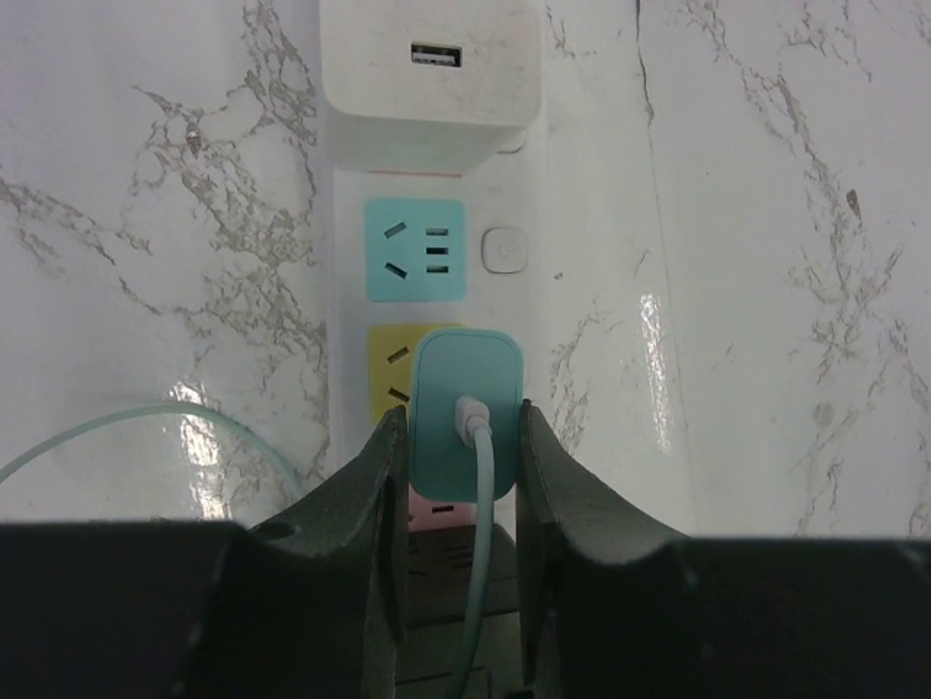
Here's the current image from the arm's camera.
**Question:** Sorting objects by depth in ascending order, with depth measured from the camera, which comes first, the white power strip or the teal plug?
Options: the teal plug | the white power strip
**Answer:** the teal plug

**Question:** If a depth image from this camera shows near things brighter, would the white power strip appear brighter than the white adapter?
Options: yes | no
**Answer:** no

